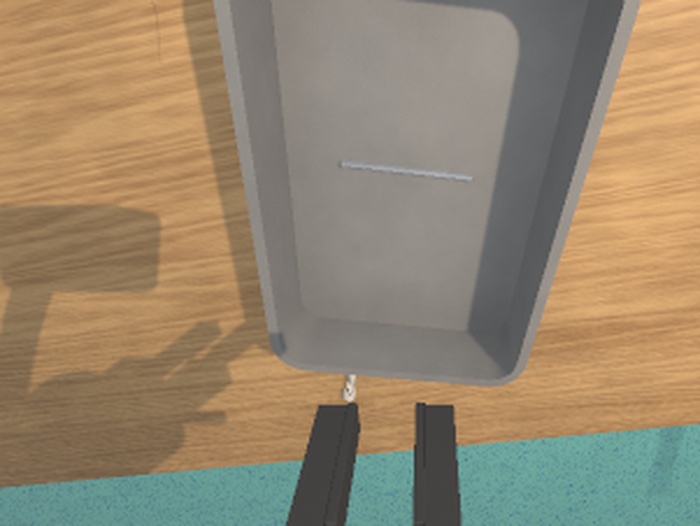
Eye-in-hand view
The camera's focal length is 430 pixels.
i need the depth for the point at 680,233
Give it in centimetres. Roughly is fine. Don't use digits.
twenty-two centimetres
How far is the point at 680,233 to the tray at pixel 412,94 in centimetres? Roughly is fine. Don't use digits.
seventeen centimetres
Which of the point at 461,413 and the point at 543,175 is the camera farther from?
the point at 461,413
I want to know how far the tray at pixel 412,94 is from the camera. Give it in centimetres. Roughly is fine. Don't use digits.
twenty-two centimetres
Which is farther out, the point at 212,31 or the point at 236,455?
the point at 236,455
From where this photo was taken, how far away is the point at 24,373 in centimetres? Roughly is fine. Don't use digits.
thirty-eight centimetres
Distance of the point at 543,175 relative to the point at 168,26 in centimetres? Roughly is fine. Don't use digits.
nineteen centimetres
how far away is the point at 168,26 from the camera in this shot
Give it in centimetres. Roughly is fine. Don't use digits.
twenty-three centimetres
